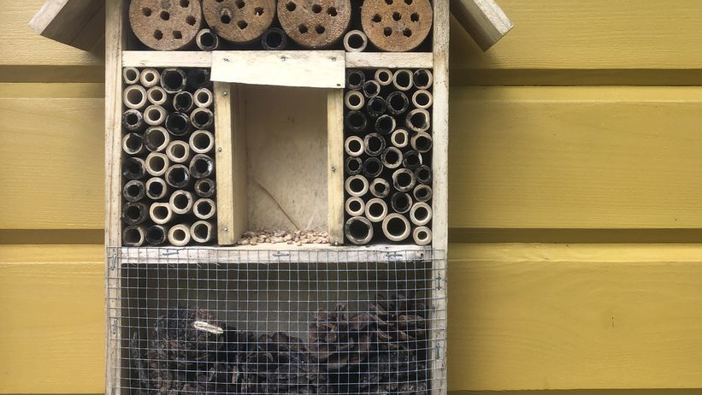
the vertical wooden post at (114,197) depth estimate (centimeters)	55
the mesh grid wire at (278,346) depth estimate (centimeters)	57
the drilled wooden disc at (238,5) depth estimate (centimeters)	55
